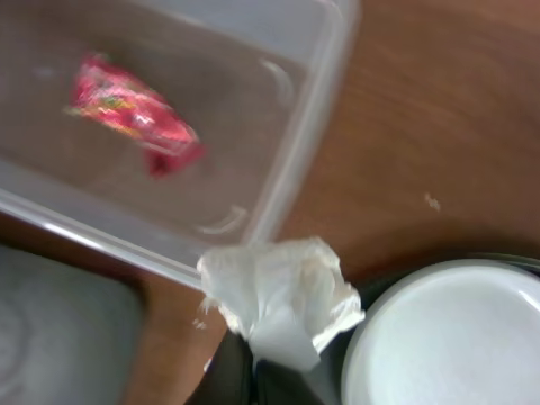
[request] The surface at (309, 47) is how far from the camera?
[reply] 294 mm
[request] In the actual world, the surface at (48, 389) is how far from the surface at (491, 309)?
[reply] 353 mm
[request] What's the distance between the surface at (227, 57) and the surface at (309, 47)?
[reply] 66 mm
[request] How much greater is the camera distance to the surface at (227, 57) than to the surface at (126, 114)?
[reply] 43 mm
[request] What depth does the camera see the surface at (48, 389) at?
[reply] 283 mm
